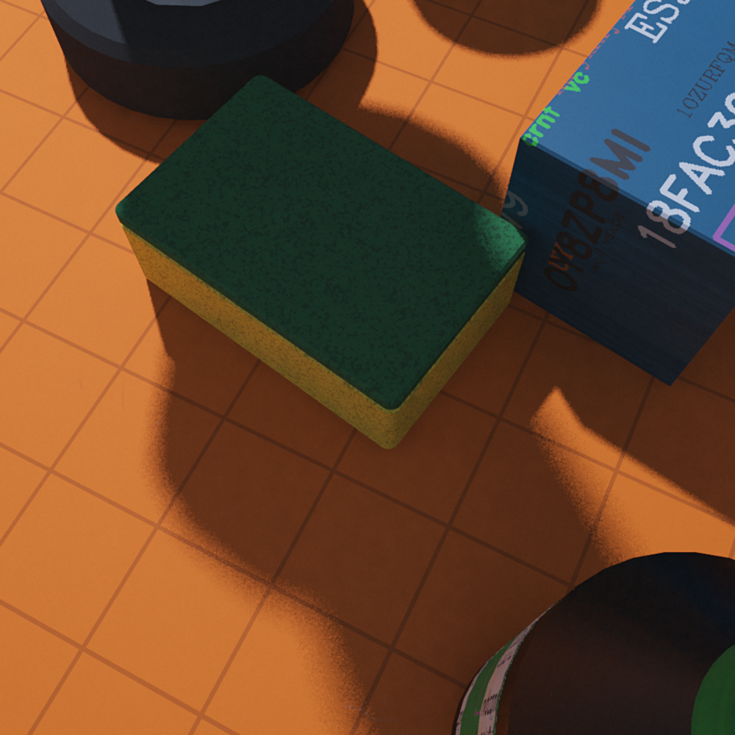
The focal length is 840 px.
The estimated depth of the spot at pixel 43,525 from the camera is 10.3 in.
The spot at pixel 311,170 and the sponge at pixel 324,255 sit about 1.3 in from each other.
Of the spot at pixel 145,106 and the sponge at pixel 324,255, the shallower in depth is the sponge at pixel 324,255.
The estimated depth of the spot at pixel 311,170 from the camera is 10.6 in.
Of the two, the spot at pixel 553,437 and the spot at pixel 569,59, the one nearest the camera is the spot at pixel 553,437.
